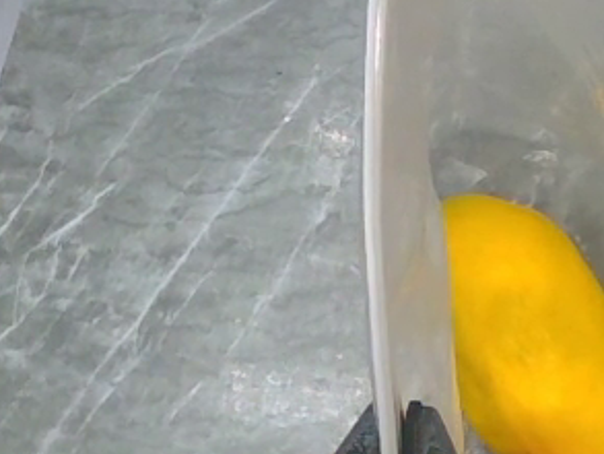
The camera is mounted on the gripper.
[request] Find the distance between the spot at pixel x=124, y=188 and the spot at pixel x=108, y=250.
1: 2.6 cm 2: 1.4 cm
[reply] 1
[request] So how far away from us is the spot at pixel x=87, y=192 in this picture?
1: 59.3 cm 2: 92.2 cm 3: 38.2 cm
[reply] 3
[request] Identify the one closer to the camera: the spot at pixel x=553, y=450 or the spot at pixel x=124, y=188.
1: the spot at pixel x=553, y=450 2: the spot at pixel x=124, y=188
[reply] 1
[request] From the camera, how far is the spot at pixel x=557, y=287?
1: 19.7 cm 2: 28.6 cm 3: 13.6 cm 4: 9.4 cm
[reply] 2
